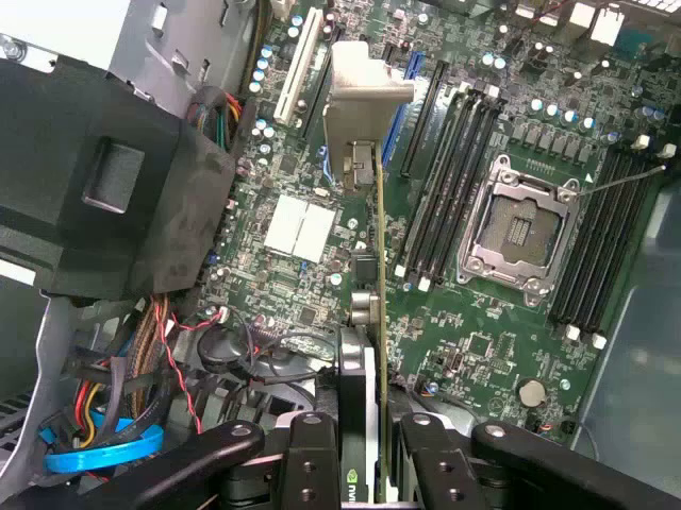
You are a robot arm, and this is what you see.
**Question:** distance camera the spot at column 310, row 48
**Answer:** 0.36 m.

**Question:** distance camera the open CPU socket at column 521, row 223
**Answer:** 0.36 m.

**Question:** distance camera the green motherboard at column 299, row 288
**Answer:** 0.35 m.

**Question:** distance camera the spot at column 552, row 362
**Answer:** 0.35 m.

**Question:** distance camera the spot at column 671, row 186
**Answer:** 0.34 m.

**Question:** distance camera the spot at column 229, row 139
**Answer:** 0.36 m.

